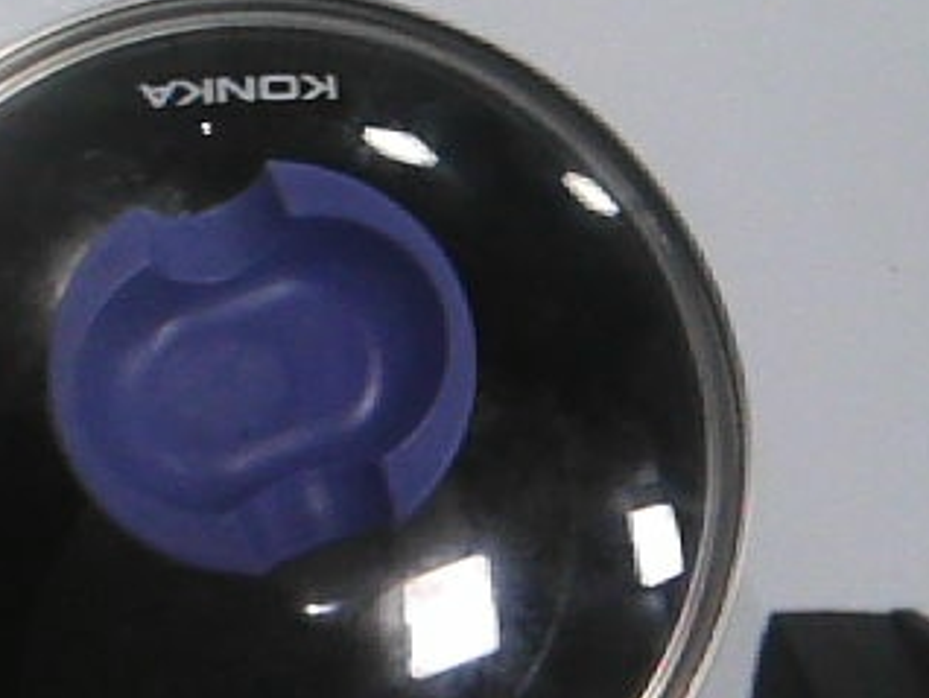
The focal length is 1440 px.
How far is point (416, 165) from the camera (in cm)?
25.0
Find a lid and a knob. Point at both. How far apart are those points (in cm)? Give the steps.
Lid: at (252, 465), depth ~ 19.6 cm
Knob: at (258, 369), depth ~ 19.9 cm
Difference in the image plane ~ 1.3 cm
Depth difference = 19.9 - 19.6 = 0.3 cm
Distance = sqrt(difference in the image plane**2 + depth difference**2) = sqrt(1.3**2 + 0.3**2) = 1.3 cm
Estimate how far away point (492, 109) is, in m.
0.257
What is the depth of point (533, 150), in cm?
25.6
